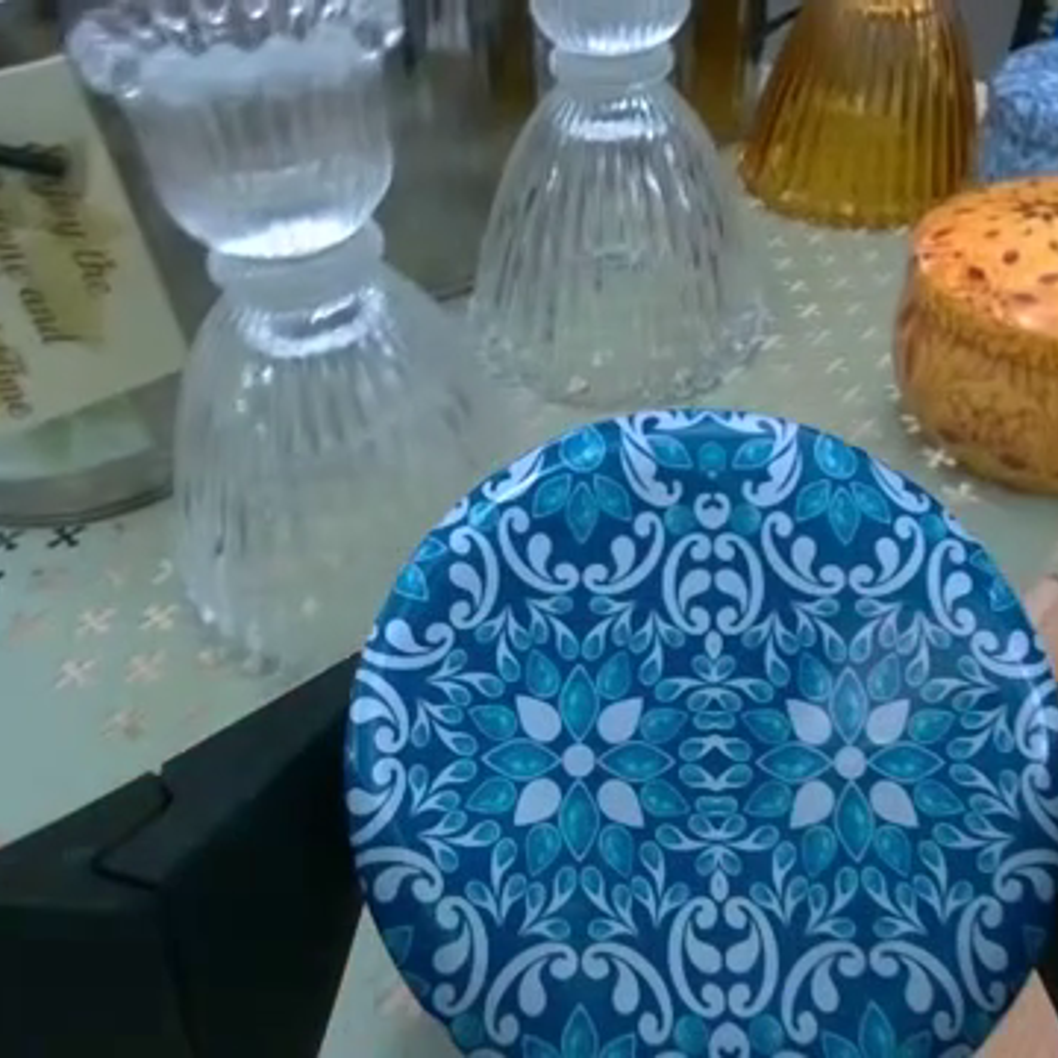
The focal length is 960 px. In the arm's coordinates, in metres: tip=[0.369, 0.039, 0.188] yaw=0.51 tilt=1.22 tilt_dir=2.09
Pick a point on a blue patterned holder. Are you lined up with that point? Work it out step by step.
Blue patterned holder: pixel (709, 730)
Where the gripper would land if lowered straight down: (678, 704)
Offset right in the image ≈ 0.001 m
Offset up in the image ≈ -0.019 m
Image right, in the arm's axes = (cos(yaw), sin(yaw)) = (cos(0.51), sin(0.51)) = (0.873, 0.488)
Image up, in the arm's axes = (-sin(yaw), cos(yaw)) = (-0.488, 0.873)
Move = offset right × image right + offset up × image up = 0.001 × (0.873, 0.488) + (-0.019) × (-0.488, 0.873) = (0.010, -0.016) m
New position = tip + move = (0.369, 0.039) + (0.010, -0.016) = (0.379, 0.023) m
Distance to move = √(0.010² + (-0.016)²) = 0.019 m
Lined up (within 0.02 m)? 0.019 < 0.02, so yes
